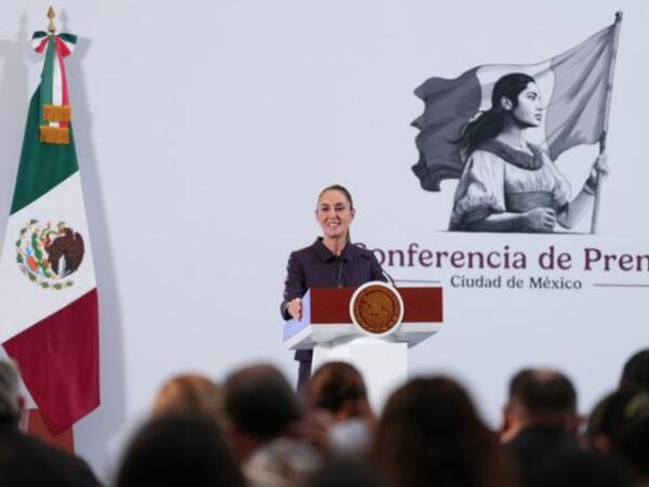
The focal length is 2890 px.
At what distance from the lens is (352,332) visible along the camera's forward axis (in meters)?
12.0

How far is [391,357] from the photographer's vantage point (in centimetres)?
1187

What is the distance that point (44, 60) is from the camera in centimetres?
1606

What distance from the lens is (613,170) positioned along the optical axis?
59.6 ft

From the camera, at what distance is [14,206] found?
16.0 metres

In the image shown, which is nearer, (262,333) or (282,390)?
(282,390)

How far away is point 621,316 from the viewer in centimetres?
1802

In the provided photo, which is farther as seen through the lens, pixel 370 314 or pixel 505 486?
pixel 370 314

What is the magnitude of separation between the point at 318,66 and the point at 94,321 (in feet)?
7.53

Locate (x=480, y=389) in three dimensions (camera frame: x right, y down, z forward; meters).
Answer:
(0.94, 0.88, 17.41)

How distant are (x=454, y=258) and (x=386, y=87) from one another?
1.12 m

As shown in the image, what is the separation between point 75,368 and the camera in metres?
16.0

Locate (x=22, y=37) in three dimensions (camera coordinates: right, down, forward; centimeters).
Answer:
(-170, -116, 1631)

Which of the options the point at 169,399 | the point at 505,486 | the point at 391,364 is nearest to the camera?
the point at 505,486

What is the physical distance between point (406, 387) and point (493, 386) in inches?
459

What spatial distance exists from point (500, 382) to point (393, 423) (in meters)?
11.7

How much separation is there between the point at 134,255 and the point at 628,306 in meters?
3.31

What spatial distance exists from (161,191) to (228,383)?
10.2m

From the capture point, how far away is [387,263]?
17.3 m

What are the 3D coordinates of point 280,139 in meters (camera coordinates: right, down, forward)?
(-0.26, -0.62, 17.17)

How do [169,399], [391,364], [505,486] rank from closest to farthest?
[505,486]
[169,399]
[391,364]

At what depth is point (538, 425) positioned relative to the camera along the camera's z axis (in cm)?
744

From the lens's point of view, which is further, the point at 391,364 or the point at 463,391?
the point at 391,364
